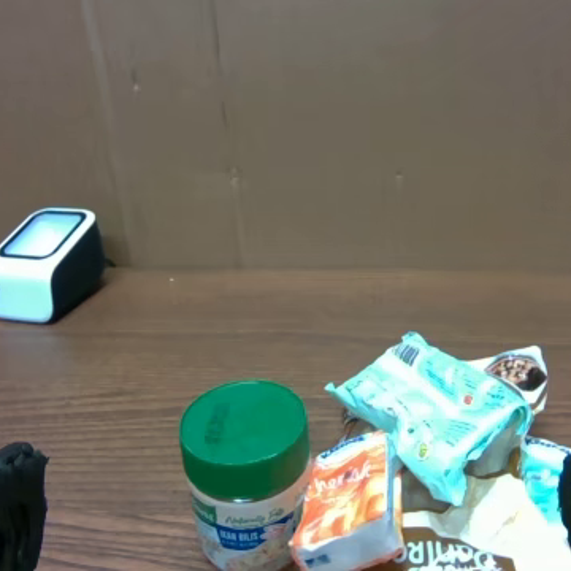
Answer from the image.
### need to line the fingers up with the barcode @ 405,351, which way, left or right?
That's right.

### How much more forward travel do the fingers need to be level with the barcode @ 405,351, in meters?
Around 0.219 meters to go.

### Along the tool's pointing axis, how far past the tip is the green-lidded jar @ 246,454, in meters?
0.112 meters or so.

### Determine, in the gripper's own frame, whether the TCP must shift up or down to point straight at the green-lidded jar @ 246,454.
Move the gripper down.

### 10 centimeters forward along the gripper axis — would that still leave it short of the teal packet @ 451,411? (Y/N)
Y.

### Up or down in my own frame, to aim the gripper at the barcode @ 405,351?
To aim directly at the barcode @ 405,351, the end effector must shift, in its own frame, down.

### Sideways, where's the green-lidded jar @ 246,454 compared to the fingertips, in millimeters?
Approximately 32 millimeters to the left.

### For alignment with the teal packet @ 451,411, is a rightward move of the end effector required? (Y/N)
Y.

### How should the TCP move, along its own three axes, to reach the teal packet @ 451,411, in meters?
It's 0.075 meters to the right, 0.113 meters down and 0.160 meters forward in the gripper's frame.

